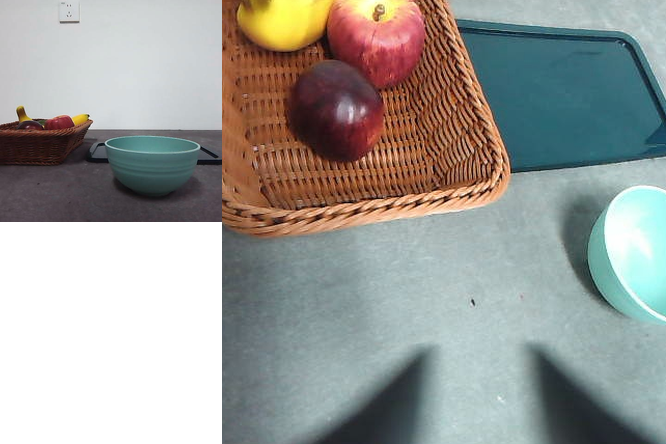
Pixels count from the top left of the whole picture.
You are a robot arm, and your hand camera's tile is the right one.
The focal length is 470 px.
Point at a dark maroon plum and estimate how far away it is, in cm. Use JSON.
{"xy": [336, 109], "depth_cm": 29.8}
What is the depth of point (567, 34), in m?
0.52
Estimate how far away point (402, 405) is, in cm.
9.0
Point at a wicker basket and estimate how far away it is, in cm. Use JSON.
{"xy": [455, 192], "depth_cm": 31.3}
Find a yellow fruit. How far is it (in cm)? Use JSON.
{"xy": [282, 18], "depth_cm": 30.3}
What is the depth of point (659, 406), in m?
0.39
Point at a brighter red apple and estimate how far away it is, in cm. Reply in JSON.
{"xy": [378, 37], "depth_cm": 32.3}
